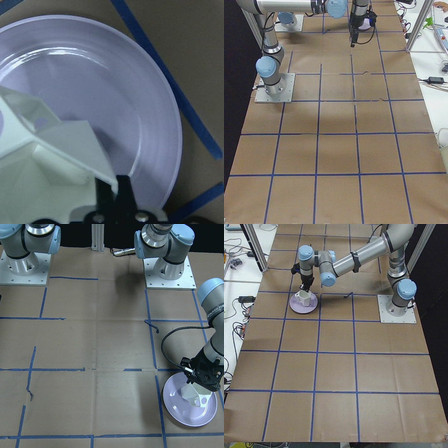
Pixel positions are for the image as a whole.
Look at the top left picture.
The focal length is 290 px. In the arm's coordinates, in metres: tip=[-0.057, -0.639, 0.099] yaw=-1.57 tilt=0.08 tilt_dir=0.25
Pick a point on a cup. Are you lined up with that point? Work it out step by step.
Cup: pixel (29, 166)
Going straight down, the gripper lands at: (109, 149)
Offset right in the image ≈ -0.057 m
Offset up in the image ≈ 0.000 m
Image right, in the arm's axes = (cos(yaw), sin(yaw)) = (cos(-1.57), sin(-1.57)) = (0.001, -1.000)
Image up, in the arm's axes = (-sin(yaw), cos(yaw)) = (1.000, 0.001)
Move = offset right × image right + offset up × image up = -0.057 × (0.001, -1.000) + 0.000 × (1.000, 0.001) = (0.000, 0.057) m
New position = tip + move = (-0.057, -0.639) + (0.000, 0.057) = (-0.057, -0.582) m
Length of the move = √(0.000² + 0.057²) = 0.057 m
Lined up (within 0.02 m)? 0.057 ≥ 0.02, so no
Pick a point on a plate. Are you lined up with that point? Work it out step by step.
Plate: pixel (98, 79)
Going straight down, the gripper lands at: (109, 149)
Offset right in the image ≈ -0.009 m
Offset up in the image ≈ 0.061 m
Image right, in the arm's axes = (cos(yaw), sin(yaw)) = (cos(-1.57), sin(-1.57)) = (0.001, -1.000)
Image up, in the arm's axes = (-sin(yaw), cos(yaw)) = (1.000, 0.001)
Move = offset right × image right + offset up × image up = -0.009 × (0.001, -1.000) + 0.061 × (1.000, 0.001) = (0.061, 0.009) m
New position = tip + move = (-0.057, -0.639) + (0.061, 0.009) = (0.004, -0.630) m
Length of the move = √(0.061² + 0.009²) = 0.062 m
Lined up (within 0.02 m)? 0.062 ≥ 0.02, so no
